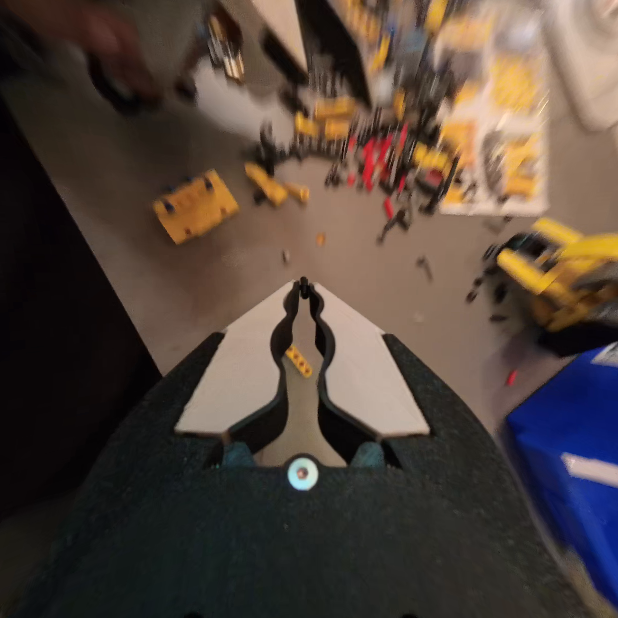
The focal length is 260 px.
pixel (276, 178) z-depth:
219 millimeters.
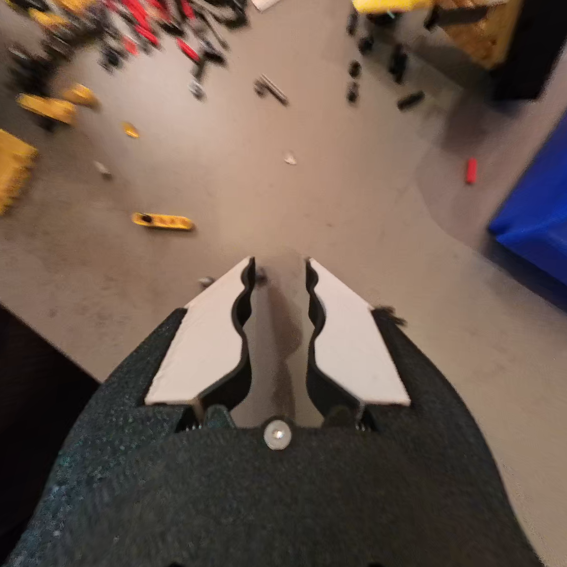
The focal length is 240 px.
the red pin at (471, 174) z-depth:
164 millimeters.
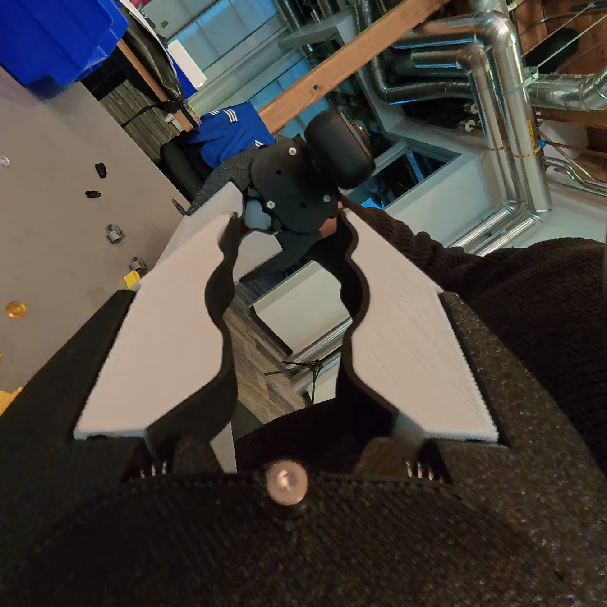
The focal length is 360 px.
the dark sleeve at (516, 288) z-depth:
334 millimeters.
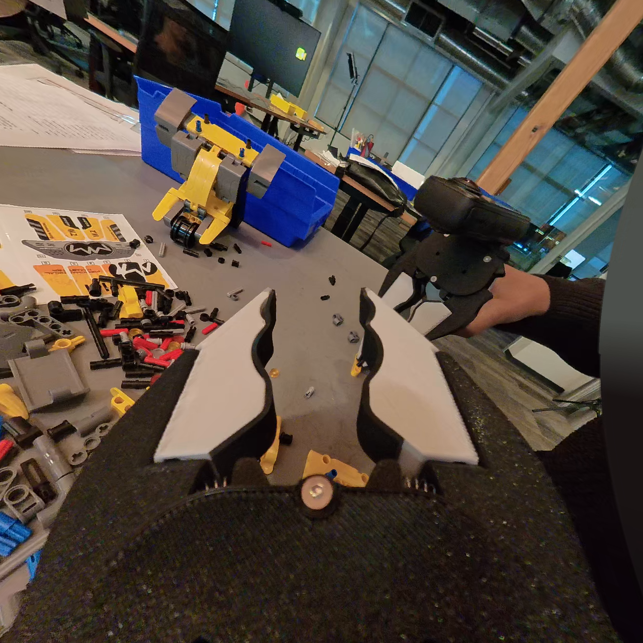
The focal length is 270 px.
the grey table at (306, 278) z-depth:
397 millimeters.
